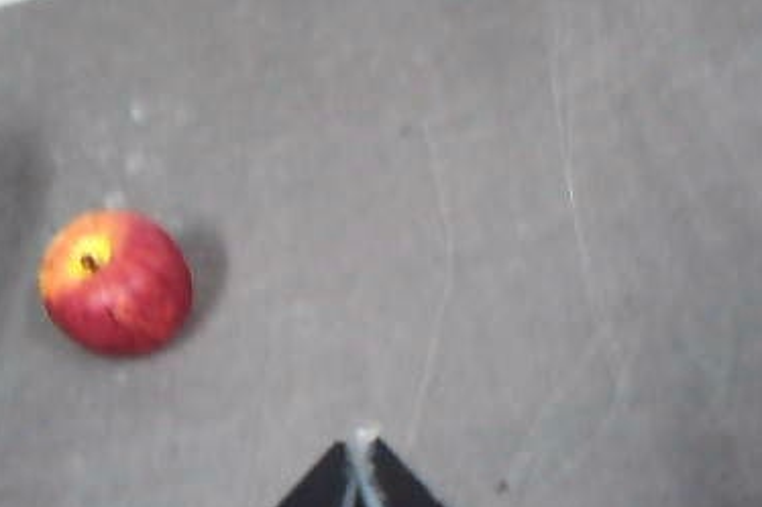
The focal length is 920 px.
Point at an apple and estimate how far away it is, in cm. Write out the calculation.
Position in the image: (113, 273)
Edge pixels: (39, 282), (190, 282)
Span in the image = 190 − 39 = 151 px
Physical span ≈ 7.3 cm
Depth = focal length × physical span ÷ span in the image = 920 × 7.3 ÷ 151 = 44.5 cm
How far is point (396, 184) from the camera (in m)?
0.532
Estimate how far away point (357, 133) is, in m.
0.565
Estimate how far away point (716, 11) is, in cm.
56.7
